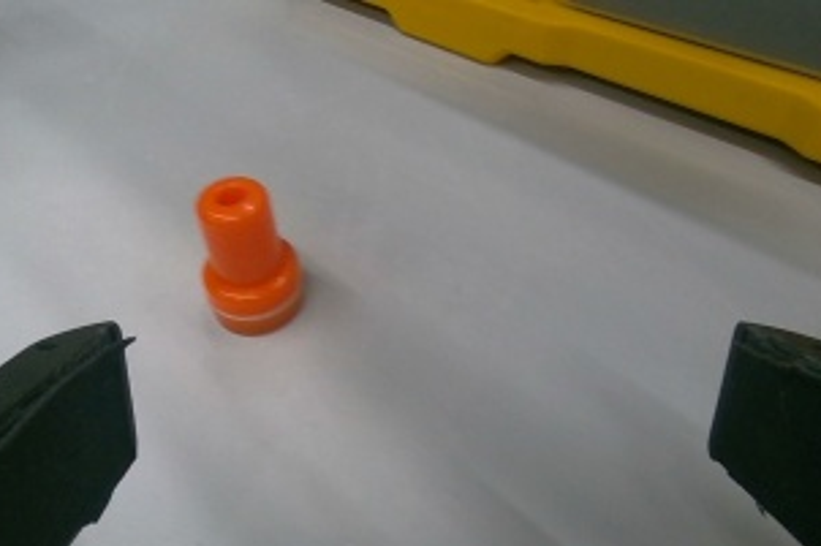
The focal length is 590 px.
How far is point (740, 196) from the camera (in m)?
0.184
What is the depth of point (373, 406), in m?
0.144
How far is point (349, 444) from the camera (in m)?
0.138
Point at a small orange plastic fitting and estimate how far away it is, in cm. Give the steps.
Position in the image: (254, 264)
Opposite edges: (241, 176), (259, 333)
Size in the image = √((259 − 241)² + (333 − 176)²) = 158 px
Physical size ≈ 4.1 cm
Depth = focal length × physical size ÷ size in the image = 590 × 4.1 ÷ 158 = 15.3 cm
